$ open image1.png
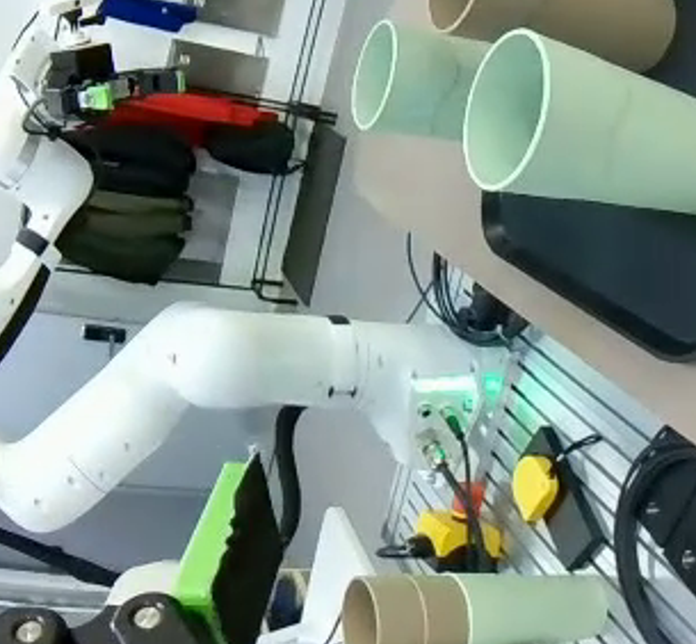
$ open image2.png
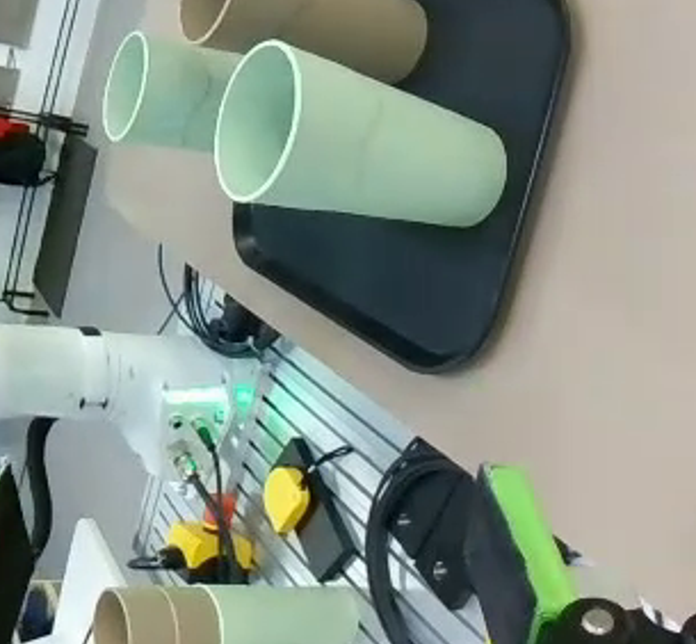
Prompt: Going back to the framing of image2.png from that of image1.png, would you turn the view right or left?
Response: right

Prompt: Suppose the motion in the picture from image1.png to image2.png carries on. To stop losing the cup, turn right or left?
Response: left

